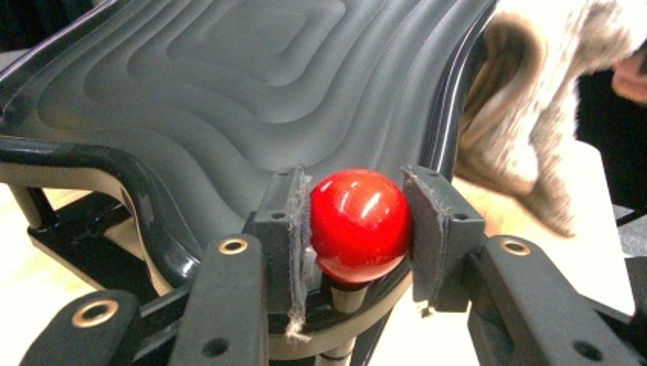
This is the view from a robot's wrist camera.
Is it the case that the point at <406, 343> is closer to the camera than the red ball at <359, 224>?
No

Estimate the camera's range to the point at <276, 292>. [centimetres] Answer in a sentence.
Looking through the camera, the point at <276, 292> is about 7.8 cm away.

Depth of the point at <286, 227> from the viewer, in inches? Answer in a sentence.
From where the picture was taken, the point at <286, 227> is about 2.9 in away.

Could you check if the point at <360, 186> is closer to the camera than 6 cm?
No

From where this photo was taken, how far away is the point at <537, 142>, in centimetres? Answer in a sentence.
The estimated depth of the point at <537, 142> from the camera is 20.2 cm.

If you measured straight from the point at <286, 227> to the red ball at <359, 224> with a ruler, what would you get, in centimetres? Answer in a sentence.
A straight line from the point at <286, 227> to the red ball at <359, 224> would be 2.3 cm long.

